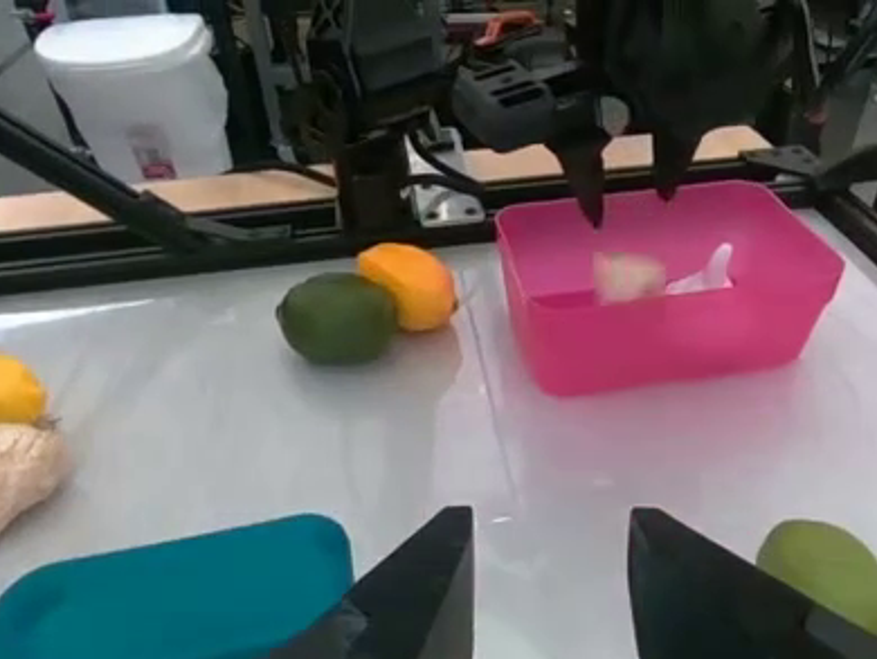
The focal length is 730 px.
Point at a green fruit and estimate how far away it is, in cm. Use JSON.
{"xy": [812, 554], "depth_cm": 29.6}
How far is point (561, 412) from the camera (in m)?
0.427
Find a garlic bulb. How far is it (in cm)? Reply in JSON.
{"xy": [19, 459], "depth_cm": 35.7}
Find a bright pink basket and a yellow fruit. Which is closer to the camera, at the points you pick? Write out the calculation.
Bright pink basket: at (599, 347), depth: about 41.0 cm
Yellow fruit: at (403, 268), depth: about 46.0 cm
Depths: 41.0 < 46.0
Answer: bright pink basket
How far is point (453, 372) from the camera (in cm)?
46.0
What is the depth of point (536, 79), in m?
0.347
